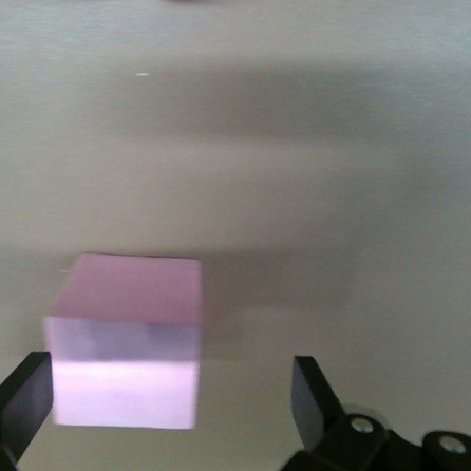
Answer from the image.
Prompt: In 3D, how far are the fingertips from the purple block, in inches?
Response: About 1.2 in

